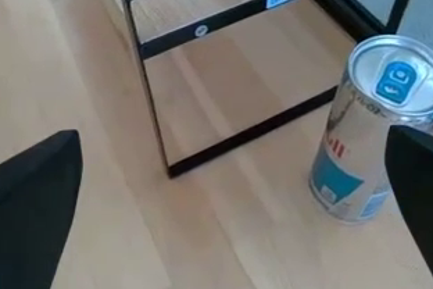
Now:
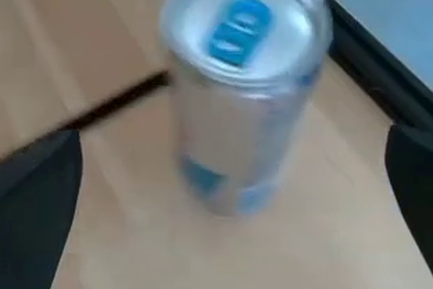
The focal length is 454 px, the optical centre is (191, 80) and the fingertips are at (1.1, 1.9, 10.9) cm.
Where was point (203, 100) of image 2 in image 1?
[369, 122]
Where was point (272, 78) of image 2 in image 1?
[419, 112]
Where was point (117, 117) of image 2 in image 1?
[257, 140]
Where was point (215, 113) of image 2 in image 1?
[377, 131]
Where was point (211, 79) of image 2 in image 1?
[380, 110]
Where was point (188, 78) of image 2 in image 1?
[360, 108]
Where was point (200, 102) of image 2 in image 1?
[367, 123]
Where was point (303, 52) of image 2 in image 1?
out of view
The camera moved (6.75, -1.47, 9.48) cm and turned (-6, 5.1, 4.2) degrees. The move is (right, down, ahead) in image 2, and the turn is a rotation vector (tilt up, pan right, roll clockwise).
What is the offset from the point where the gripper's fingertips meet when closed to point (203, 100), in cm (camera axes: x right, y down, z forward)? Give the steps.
Same point in image 1: (369, 122)
Lens distortion: small
Without the rotation = (369, 122) rotated by (6, -5.1, -4.2) degrees = (324, 63)
Shift in x = 324 - 203 = 121 px
Pixels from centre = 324 - 191 = 133 px
Depth = (focal length × move right - pixels from centre × move ahead) / shift = (454 × 6.75 - 133 × 9.48) / 121 = (3064.5 - 1260.84) / 121 = 1803.66 / 121 = 14.9 cm
Right of the camera = (x - centre x) × depth / focal length = (203 - 191) × 14.9 / 454 = 0.4 cm
Down from the camera = (y - centre y) × depth / focal length = (100 - 80) × 14.9 / 454 = 0.7 cm
Offset = (right, down, depth) - fingertips = (0.4, 0.7, 14.9) - (1.1, 1.9, 10.9) = (-0.7, -1.2, 4.0) cm
Is that point where the fingertips would close? no
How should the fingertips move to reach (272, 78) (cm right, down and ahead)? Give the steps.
Same point in image 1: (419, 112)
Lens distortion: small
Without the rotation = (419, 112) rotated by (6, -5.1, -4.2) degrees = (370, 49)
Shift in x = 370 - 272 = 98 px
Pixels from centre = 370 - 191 = 179 px
Depth = (focal length × move right - pixels from centre × move ahead) / shift = (454 × 6.75 - 179 × 9.48) / 98 = (3064.5 - 1696.92) / 98 = 1367.58 / 98 = 14.0 cm
Right of the camera = (x - centre x) × depth / focal length = (272 - 191) × 14.0 / 454 = 2.5 cm
Down from the camera = (y - centre y) × depth / focal length = (78 - 80) × 14.0 / 454 = -0.1 cm
Offset = (right, down, depth) - fingertips = (2.5, -0.1, 14.0) - (1.1, 1.9, 10.9) = (1.4, -2.0, 3.1) cm
Is that point where the fingertips would close? no
